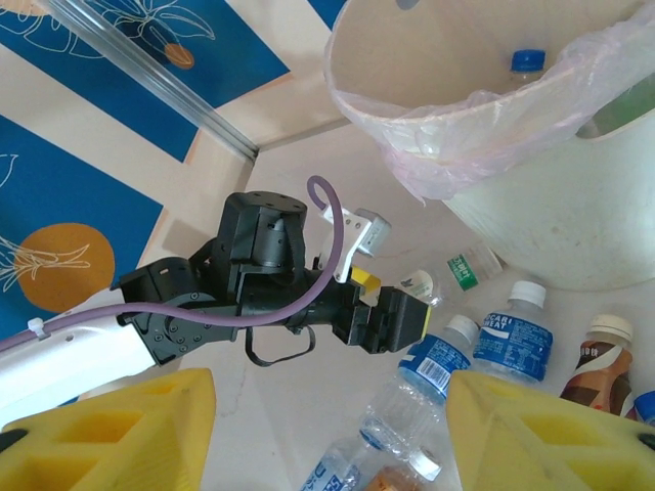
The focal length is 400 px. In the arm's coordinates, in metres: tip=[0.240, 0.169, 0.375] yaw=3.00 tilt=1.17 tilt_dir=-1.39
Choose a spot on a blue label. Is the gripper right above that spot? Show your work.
Blue label: pixel (515, 343)
Where the gripper would land: (592, 483)
Gap right in the picture ≈ -0.018 m
Gap up in the picture ≈ 0.107 m
Picture right, in the arm's axes = (cos(yaw), sin(yaw)) = (cos(3.00), sin(3.00)) = (-0.990, 0.141)
Picture up, in the arm's axes = (-sin(yaw), cos(yaw)) = (-0.141, -0.990)
Move = gap right · picture right + gap up · picture up = -0.018 · (-0.990, 0.141) + 0.107 · (-0.141, -0.990) = (0.003, -0.108) m
Target = tip + move = (0.240, 0.169) + (0.003, -0.108) = (0.243, 0.061) m
Distance to move = √(0.003² + (-0.108)²) = 0.108 m
Lined up (within 0.02 m)? 0.108 ≥ 0.02, so no
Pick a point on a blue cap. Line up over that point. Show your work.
Blue cap: pixel (526, 60)
Where the gripper would land: (592, 483)
Gap right in the picture ≈ 0.078 m, after correcting for the viewing angle (in raw pixels, the point is left of the landing spot)
Gap up in the picture ≈ 0.361 m
Picture right, in the arm's axes = (cos(yaw), sin(yaw)) = (cos(3.00), sin(3.00)) = (-0.990, 0.141)
Picture up, in the arm's axes = (-sin(yaw), cos(yaw)) = (-0.141, -0.990)
Move = gap right · picture right + gap up · picture up = 0.078 · (-0.990, 0.141) + 0.361 · (-0.141, -0.990) = (-0.128, -0.346) m
Target = tip + move = (0.240, 0.169) + (-0.128, -0.346) = (0.112, -0.177) m
Distance to move = √((-0.128)² + (-0.346)²) = 0.369 m
Lined up before moving (within 0.02 m)? 0.369 ≥ 0.02, so no
